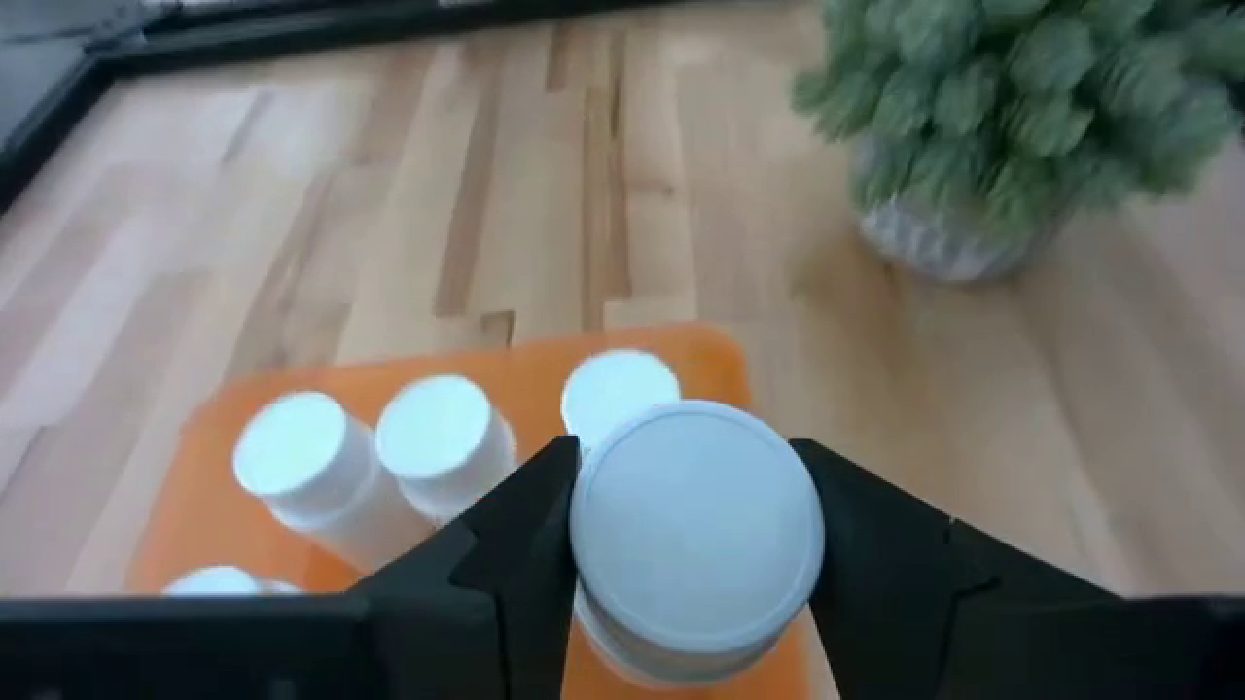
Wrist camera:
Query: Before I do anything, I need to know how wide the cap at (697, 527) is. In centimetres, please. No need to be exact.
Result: About 3 cm
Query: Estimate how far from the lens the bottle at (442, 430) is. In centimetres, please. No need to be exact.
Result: About 19 cm
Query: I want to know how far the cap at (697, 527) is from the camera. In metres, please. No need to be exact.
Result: About 0.09 m
